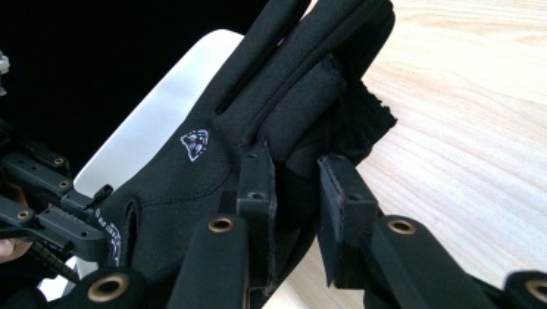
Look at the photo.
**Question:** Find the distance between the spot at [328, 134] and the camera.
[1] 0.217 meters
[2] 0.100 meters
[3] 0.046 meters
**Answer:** [2] 0.100 meters

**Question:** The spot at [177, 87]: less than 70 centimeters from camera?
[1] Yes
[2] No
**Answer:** [1] Yes

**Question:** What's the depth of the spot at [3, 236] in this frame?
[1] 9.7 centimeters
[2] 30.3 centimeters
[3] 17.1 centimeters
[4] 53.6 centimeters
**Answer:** [3] 17.1 centimeters

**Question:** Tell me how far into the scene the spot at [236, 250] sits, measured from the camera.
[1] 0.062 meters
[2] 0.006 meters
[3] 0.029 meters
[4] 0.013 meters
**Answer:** [1] 0.062 meters

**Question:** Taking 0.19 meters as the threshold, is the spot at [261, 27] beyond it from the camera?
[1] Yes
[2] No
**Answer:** [2] No

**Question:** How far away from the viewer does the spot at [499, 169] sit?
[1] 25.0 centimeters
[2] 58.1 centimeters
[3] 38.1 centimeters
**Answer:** [1] 25.0 centimeters

